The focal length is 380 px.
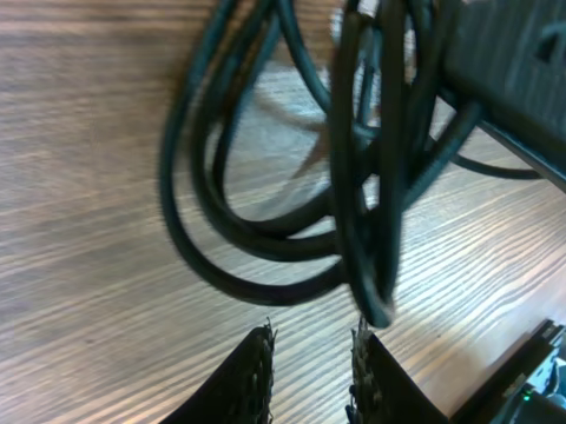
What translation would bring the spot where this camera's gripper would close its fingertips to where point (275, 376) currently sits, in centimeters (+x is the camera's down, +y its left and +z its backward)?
(5.1, 1.1, -10.4)

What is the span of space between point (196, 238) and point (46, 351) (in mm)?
60

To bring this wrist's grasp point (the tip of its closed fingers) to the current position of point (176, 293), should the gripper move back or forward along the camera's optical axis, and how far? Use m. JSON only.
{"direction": "forward", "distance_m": 0.057}

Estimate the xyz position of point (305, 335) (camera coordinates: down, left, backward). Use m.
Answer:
(0.065, -0.012, -0.202)

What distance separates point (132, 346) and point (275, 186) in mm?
83

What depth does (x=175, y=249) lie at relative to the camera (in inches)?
5.76

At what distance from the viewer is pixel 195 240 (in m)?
0.15

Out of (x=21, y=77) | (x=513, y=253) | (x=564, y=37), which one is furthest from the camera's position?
(x=513, y=253)

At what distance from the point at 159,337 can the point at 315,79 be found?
12.0cm

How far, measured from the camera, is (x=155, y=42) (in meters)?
0.12

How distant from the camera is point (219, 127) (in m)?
0.14

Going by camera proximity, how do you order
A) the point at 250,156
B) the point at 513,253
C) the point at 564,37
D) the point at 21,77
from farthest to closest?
the point at 513,253
the point at 250,156
the point at 21,77
the point at 564,37

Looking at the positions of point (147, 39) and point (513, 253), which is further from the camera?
point (513, 253)

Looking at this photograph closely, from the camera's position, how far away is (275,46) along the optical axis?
0.14m

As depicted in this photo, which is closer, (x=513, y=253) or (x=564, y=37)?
(x=564, y=37)

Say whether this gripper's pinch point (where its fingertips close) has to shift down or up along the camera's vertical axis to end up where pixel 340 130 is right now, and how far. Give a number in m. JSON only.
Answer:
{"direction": "up", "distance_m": 0.052}

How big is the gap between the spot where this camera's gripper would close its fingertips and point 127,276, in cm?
7.7

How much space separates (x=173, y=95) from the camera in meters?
0.13

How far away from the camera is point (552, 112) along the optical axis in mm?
62

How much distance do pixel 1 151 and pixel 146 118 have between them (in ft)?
0.13

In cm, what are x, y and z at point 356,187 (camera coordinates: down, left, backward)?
(-0.5, -1.6, -8.1)

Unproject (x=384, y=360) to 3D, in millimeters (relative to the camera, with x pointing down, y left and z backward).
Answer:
(29, -20, -73)

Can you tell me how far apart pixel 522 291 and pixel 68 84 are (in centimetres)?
42.8

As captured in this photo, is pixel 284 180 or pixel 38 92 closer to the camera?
pixel 38 92

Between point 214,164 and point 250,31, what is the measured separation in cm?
4.9

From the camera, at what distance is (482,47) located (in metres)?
0.07

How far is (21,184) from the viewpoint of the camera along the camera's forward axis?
11.4 cm
